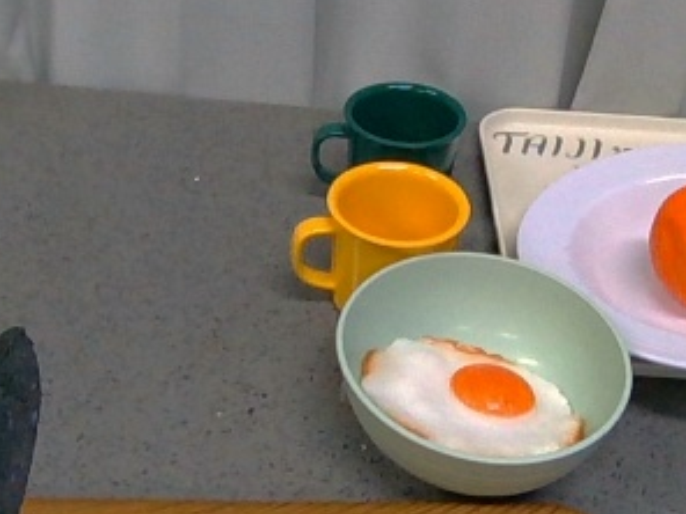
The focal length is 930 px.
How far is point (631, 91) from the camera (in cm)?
68.6
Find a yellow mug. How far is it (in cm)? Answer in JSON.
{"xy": [392, 209], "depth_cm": 52.3}
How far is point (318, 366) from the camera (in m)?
0.484
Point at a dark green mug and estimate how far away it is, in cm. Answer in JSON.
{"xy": [397, 121], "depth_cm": 60.3}
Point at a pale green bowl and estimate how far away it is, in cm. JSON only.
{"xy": [490, 302], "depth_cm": 47.3}
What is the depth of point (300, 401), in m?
0.463
